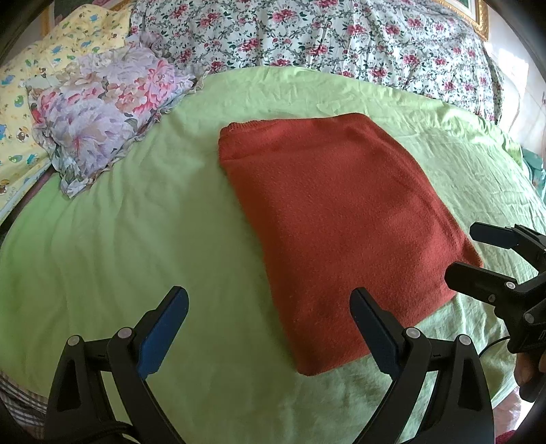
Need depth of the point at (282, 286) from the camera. 0.146 m
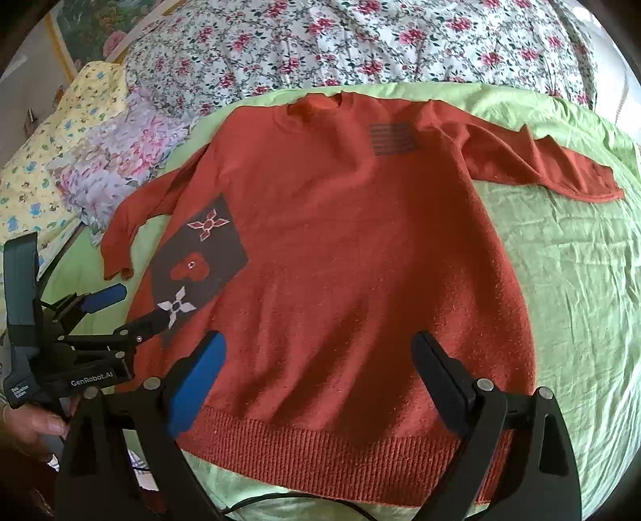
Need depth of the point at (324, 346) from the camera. 0.209 m
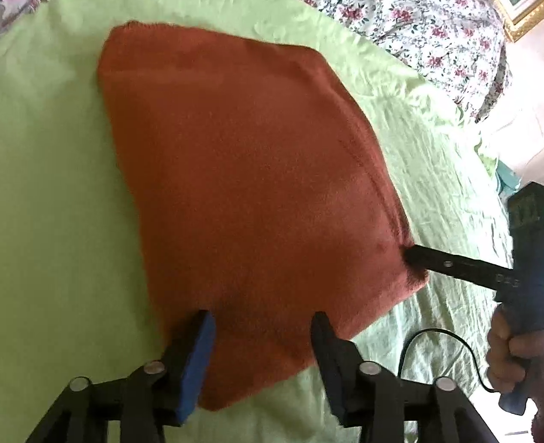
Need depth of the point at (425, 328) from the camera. 0.238 m
